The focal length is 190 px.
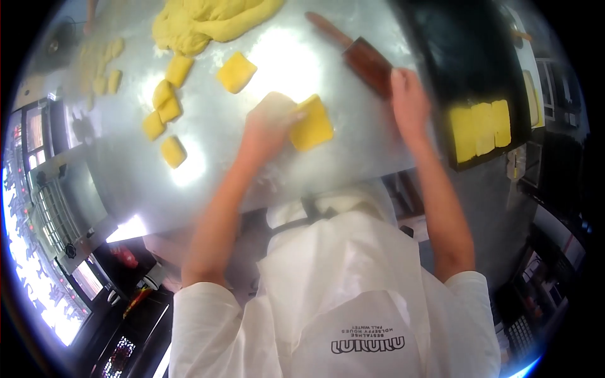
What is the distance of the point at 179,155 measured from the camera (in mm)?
426

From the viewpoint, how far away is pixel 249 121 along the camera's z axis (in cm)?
28.6

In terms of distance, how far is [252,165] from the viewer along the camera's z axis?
295mm

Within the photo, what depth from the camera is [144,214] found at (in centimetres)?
81.4

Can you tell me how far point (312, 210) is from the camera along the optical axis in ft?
1.229
